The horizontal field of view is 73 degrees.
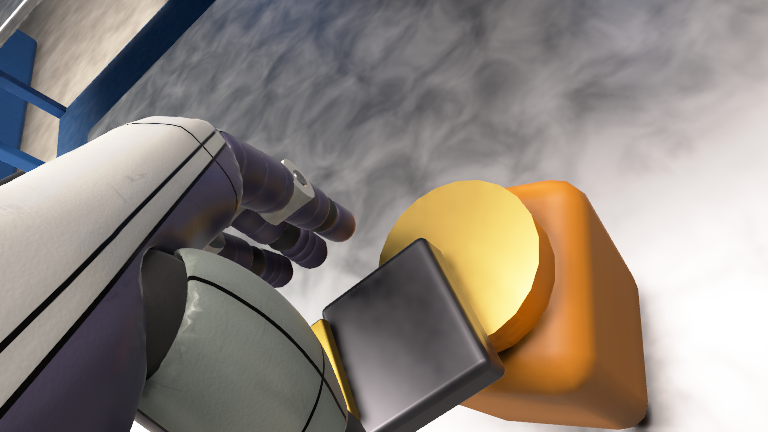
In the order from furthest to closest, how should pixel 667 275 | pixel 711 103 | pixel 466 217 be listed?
pixel 711 103
pixel 667 275
pixel 466 217

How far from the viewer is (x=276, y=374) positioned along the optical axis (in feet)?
0.27

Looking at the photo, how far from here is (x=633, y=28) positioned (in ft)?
1.20

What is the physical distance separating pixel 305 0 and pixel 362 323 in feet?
1.86

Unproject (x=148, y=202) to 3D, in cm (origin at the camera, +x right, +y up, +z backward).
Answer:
(-3.9, 0.2, -8.5)

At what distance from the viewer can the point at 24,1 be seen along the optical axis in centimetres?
192.2

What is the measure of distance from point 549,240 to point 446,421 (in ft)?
0.58

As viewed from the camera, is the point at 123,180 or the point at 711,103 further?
the point at 711,103

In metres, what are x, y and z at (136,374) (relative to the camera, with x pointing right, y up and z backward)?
(-0.033, -0.021, -0.068)

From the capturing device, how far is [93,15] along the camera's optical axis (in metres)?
4.41

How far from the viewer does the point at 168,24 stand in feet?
8.34

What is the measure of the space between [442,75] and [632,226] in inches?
8.57

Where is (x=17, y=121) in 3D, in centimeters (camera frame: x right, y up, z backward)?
(-289.6, 74.7, -406.9)

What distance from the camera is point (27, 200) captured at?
6.9 centimetres

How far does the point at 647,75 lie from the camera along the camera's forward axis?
1.126 feet

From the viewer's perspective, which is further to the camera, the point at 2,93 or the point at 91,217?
the point at 2,93

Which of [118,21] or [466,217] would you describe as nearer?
[466,217]

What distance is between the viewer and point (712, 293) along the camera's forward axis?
0.27 meters

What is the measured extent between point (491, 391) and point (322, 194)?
96mm

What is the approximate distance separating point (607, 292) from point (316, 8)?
0.53 m

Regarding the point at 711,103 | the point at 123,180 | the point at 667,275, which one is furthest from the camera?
the point at 711,103

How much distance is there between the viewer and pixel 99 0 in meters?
4.51
